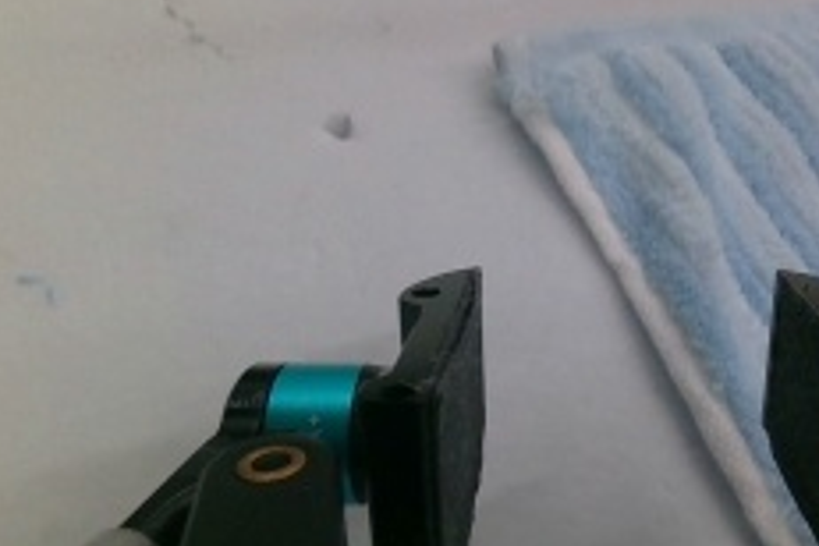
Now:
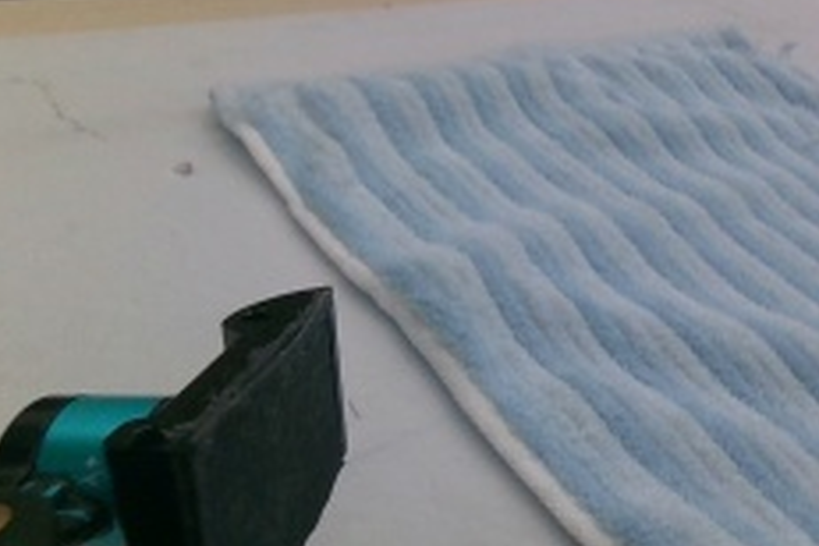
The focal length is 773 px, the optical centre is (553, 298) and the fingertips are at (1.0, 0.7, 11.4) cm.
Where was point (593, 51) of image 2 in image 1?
out of view
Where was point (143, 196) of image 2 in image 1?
[282, 172]
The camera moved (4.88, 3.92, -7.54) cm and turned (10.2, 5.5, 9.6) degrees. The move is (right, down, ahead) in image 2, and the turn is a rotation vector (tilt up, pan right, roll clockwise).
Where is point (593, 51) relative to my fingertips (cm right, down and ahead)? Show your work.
Same point in image 1: out of view, so can't triangulate
Depth by eye ≈ 35.0 cm
Right of the camera = (x − centre x) × depth ÷ focal length = (593 − 553) × 35.0 ÷ 773 = 1.8 cm
Down from the camera = (y − centre y) × depth ÷ focal length = (51 − 298) × 35.0 ÷ 773 = -11.2 cm
Offset = (right, down, depth) − fingertips = (1.8, -11.2, 35.0) − (1.0, 0.7, 11.4) = (0.8, -11.9, 23.6) cm
Would closing now pinch that exact spot? no
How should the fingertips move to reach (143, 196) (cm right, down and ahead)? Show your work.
Same point in image 1: (282, 172)
Lens distortion: small
Without the rotation = (282, 172) rotated by (-10.2, -5.5, -9.6) degrees = (192, 363)
Parallax in y = 363 − 196 = 167 px
Pixels from centre = 363 − 298 = 65 px
Depth = (focal length × move down − pixels from centre × move ahead) ÷ parallax = (773 × 3.92 − 65 × (-7.54)) ÷ 167 = (3030.16 − (-490.1)) ÷ 167 = 3520.26 ÷ 167 = 21.1 cm
Right of the camera = (x − centre x) × depth ÷ focal length = (143 − 553) × 21.1 ÷ 773 = -11.2 cm
Down from the camera = (y − centre y) × depth ÷ focal length = (196 − 298) × 21.1 ÷ 773 = -2.8 cm
Offset = (right, down, depth) − fingertips = (-11.2, -2.8, 21.1) − (1.0, 0.7, 11.4) = (-12.2, -3.5, 9.7) cm
Would closing now pinch that exact spot? no
